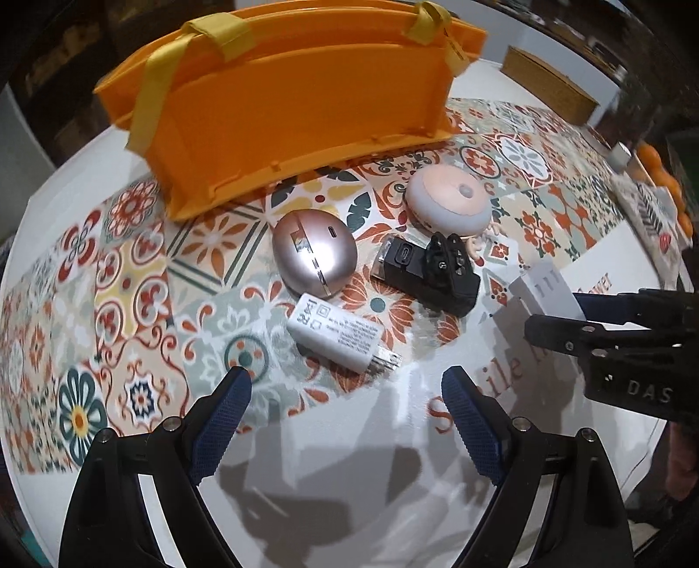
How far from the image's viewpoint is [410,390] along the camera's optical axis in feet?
0.51

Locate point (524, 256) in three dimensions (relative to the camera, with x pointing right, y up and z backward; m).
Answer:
(0.155, 0.036, -0.196)

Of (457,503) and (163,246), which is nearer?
(457,503)

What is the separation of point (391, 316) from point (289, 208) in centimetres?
11.5

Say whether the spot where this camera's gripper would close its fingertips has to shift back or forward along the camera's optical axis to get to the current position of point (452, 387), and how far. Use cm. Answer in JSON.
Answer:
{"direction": "back", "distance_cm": 2.9}

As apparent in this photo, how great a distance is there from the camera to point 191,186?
17.0 centimetres

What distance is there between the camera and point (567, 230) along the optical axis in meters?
0.21

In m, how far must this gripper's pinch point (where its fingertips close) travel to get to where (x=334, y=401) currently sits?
0.03

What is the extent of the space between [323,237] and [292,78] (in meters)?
0.11

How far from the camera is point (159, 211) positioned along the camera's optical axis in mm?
201

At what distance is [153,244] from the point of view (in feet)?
0.61

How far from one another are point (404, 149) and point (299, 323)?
21.0 cm

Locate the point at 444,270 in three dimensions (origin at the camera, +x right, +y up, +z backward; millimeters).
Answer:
(59, 16, -155)

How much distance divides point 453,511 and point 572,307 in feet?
0.51

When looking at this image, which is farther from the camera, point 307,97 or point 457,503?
point 307,97

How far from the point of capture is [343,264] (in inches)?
6.21

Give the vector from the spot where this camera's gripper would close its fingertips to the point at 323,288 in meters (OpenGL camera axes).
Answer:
(-0.013, 0.040, -0.024)

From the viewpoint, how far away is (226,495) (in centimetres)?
12.3

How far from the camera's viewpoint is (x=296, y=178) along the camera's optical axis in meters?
0.21

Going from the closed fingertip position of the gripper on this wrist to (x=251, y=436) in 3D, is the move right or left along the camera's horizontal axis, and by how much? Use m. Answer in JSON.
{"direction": "left", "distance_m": 0.057}

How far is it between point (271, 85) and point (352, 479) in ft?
0.81

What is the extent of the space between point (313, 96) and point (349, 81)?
29 millimetres

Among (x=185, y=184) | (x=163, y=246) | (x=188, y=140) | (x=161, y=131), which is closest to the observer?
(x=161, y=131)

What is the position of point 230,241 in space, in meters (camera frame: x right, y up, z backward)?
(-0.088, 0.042, -0.189)

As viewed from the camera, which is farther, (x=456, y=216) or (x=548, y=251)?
(x=548, y=251)

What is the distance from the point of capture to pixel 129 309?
0.16 meters

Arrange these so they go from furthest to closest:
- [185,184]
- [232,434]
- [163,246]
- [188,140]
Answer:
[163,246]
[185,184]
[188,140]
[232,434]
